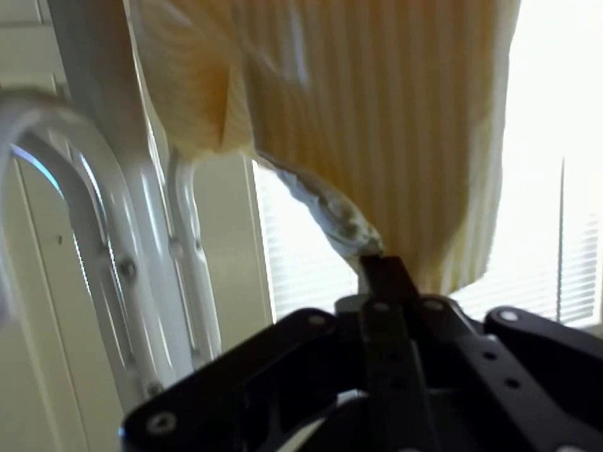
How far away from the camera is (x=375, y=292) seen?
0.449ft

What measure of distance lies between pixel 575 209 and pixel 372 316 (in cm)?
125.4

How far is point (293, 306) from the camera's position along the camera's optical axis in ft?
3.381

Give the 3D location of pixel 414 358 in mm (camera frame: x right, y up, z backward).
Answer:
(23, -28, -96)

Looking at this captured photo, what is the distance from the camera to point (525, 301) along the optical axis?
1221 mm

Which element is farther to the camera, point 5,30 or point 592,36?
point 592,36

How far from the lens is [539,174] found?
44.13 inches

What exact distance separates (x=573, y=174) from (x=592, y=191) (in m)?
0.085

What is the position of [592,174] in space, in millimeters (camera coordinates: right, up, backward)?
(726, 129, -1154)

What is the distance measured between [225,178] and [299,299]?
12.80 inches

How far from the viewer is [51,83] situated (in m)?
0.775

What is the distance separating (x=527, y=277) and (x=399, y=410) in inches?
49.73

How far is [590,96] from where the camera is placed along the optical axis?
1.084m

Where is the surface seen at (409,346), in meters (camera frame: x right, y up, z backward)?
(0.024, -0.026, -0.100)

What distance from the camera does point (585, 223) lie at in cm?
119.5

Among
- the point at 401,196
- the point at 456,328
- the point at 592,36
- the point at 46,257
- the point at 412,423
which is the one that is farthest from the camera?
the point at 592,36

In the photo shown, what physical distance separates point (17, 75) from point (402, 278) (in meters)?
0.829

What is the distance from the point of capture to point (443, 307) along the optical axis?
0.125m

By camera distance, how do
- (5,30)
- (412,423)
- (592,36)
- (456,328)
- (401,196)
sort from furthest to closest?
(592,36) → (5,30) → (401,196) → (456,328) → (412,423)

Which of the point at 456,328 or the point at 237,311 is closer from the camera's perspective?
the point at 456,328

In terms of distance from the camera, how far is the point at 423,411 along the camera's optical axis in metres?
0.079

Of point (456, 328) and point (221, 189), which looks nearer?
point (456, 328)

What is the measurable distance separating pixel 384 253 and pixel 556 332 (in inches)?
2.43
